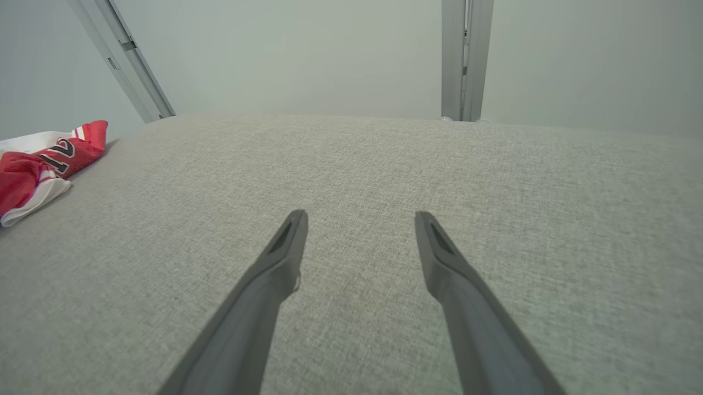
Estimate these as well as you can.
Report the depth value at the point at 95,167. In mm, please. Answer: 319 mm from the camera.
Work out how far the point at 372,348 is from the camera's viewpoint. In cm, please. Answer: 10.0 cm.
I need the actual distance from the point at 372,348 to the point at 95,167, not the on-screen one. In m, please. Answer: Estimated: 0.397 m.
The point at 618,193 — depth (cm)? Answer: Roughly 13.8 cm from the viewpoint.
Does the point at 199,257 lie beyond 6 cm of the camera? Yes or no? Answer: Yes
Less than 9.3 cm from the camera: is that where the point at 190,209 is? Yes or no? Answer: No
